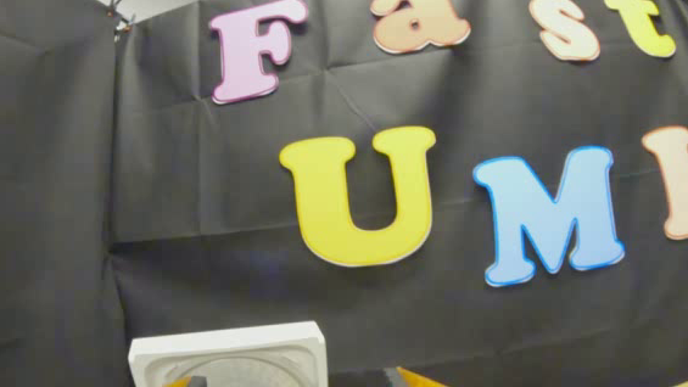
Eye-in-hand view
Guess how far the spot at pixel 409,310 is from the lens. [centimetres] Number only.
83.2
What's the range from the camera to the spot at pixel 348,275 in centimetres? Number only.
86.1
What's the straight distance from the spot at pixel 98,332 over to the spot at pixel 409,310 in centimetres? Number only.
78.8
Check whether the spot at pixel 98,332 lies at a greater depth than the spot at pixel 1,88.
yes
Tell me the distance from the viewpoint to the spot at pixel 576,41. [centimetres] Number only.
83.1
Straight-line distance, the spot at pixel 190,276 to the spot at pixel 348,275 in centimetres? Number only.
39.7
